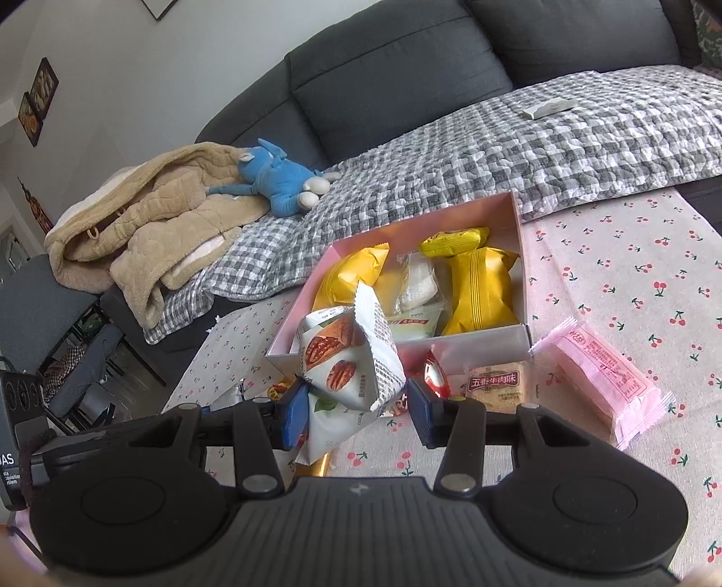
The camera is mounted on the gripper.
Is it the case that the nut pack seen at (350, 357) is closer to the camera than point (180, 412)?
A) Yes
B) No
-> B
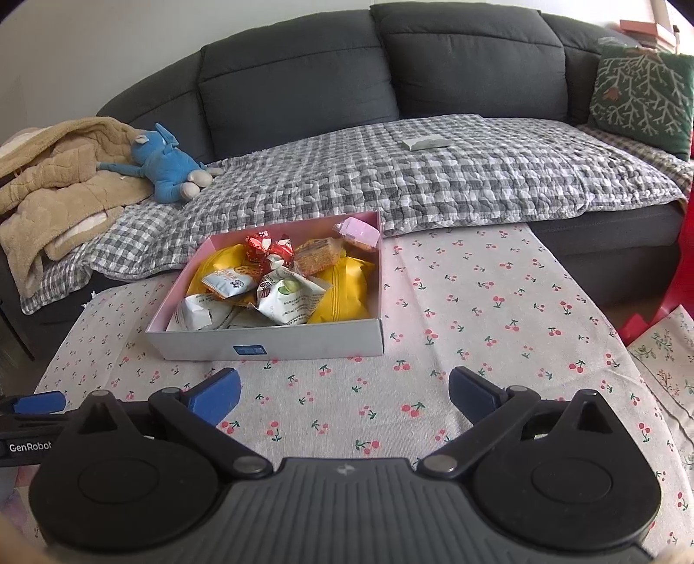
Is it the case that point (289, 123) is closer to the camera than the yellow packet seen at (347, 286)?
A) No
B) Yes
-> A
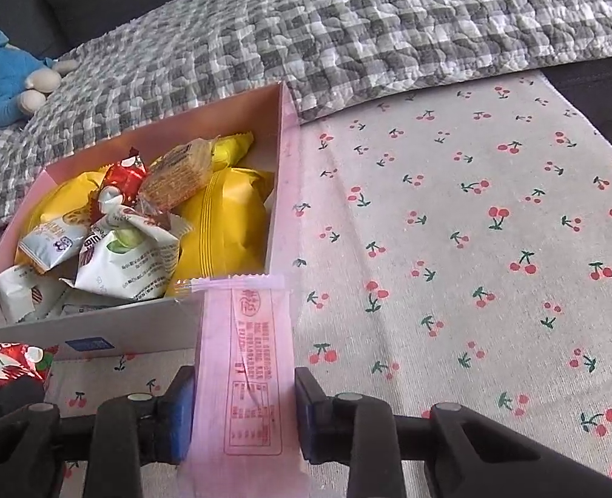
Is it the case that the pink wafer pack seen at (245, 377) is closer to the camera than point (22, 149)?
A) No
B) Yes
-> B
